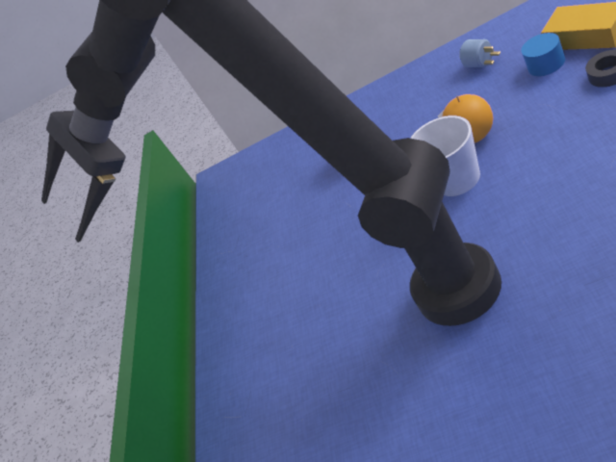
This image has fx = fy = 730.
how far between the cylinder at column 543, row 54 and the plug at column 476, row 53 Roughly 117 mm
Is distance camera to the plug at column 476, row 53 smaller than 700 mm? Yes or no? No
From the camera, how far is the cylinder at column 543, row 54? Roughly 1057 mm
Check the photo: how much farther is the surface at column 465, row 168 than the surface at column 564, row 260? Roughly 126 mm
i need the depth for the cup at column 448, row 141 Roughly 1016 mm
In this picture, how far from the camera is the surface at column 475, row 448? Roughly 732 mm
